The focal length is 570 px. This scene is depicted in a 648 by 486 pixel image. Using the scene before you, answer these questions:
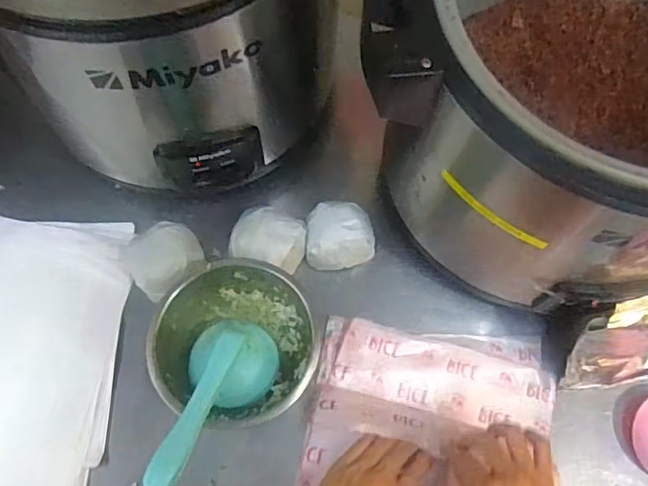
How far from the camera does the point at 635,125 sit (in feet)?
1.997

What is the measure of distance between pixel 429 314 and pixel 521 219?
163 millimetres

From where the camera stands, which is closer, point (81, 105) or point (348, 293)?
point (81, 105)

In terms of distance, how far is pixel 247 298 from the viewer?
2.126ft

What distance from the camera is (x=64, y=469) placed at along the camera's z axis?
60.2cm

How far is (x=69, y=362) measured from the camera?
0.646 metres

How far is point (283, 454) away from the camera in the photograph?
0.610m

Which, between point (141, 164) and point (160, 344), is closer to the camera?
point (160, 344)

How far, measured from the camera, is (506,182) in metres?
0.584

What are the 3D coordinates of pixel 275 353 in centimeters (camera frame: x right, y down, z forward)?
(-5.3, 12.1, 62.0)

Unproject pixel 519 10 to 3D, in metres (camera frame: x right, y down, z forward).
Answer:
(0.223, -0.265, 0.638)

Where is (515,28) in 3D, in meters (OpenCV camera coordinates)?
(0.219, -0.245, 0.640)

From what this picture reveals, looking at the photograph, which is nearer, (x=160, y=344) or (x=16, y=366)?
(x=160, y=344)

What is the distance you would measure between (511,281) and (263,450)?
330 mm

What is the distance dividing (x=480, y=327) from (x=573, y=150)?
0.337 metres

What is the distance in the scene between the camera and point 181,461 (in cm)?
52.1

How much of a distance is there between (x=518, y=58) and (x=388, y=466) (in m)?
0.465

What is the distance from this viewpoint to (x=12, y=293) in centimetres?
67.3

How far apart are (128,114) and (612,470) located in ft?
2.119

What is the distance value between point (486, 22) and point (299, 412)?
48.7 centimetres

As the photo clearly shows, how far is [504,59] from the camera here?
640mm
